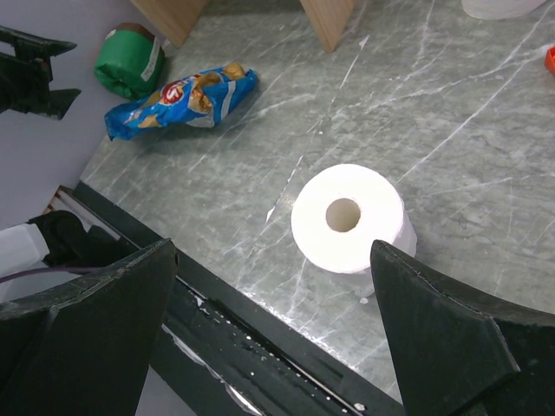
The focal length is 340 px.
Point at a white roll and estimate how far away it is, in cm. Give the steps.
Pixel: (348, 207)
Opposite edges: (312, 262), (394, 189)
Size in pixels = √((394 - 312)² + (262 - 189)²) = 110 px
Real size ≈ 10.2 cm
Depth = focal length · real size / size in pixels = 340 · 10.2 / 110 = 31.5 cm
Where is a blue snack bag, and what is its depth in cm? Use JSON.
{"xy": [197, 100], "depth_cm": 48.9}
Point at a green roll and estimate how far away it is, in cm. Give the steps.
Pixel: (130, 62)
Opposite edges: (118, 93), (145, 28)
Size in pixels = √((145 - 118)² + (93 - 28)²) = 70 px
Real size ≈ 14.6 cm
Depth = focal length · real size / size in pixels = 340 · 14.6 / 70 = 70.9 cm
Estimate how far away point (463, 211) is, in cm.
37.6
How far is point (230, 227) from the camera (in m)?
0.51
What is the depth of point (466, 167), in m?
0.39
